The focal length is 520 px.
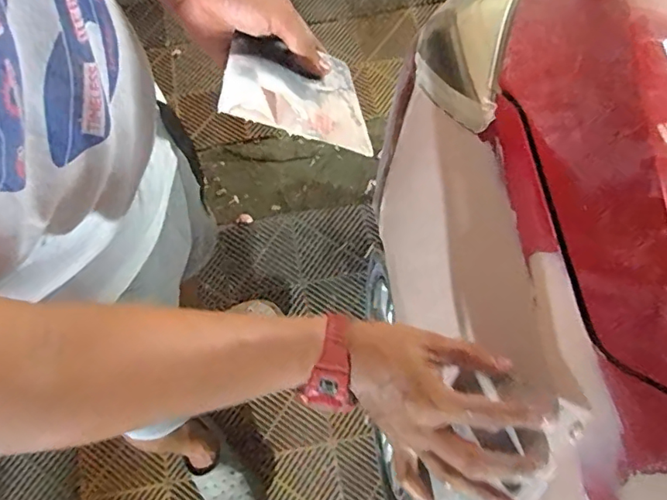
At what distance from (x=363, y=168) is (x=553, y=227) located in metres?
1.133

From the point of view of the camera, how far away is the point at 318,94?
0.465 meters

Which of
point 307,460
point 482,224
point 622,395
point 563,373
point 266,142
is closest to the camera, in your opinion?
point 622,395

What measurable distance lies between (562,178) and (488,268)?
0.104 meters

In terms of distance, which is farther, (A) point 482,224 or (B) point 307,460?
(B) point 307,460

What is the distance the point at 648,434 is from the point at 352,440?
0.985 metres

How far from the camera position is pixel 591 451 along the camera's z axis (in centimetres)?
37.0

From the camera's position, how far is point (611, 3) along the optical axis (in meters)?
0.543

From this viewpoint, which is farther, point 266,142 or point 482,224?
point 266,142

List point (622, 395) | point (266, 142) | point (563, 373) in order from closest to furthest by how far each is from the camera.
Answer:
point (622, 395)
point (563, 373)
point (266, 142)

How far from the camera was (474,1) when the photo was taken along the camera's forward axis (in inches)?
25.47

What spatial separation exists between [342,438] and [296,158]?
823mm

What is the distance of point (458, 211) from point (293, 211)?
982 millimetres

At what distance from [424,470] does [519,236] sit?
0.223m

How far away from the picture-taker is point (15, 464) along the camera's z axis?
1279 millimetres

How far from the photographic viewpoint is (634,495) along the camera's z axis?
34.1 cm

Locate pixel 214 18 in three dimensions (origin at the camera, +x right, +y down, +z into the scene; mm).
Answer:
(-98, -191, 429)

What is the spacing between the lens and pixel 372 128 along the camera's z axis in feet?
5.298

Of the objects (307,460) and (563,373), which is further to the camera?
(307,460)

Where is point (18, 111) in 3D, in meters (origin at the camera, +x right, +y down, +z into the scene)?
(-0.188, -0.082, 0.310)

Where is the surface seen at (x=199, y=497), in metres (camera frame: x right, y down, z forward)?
(-0.313, 0.578, 1.217)

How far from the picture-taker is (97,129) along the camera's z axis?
37.3 centimetres

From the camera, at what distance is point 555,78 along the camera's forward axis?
20.70 inches
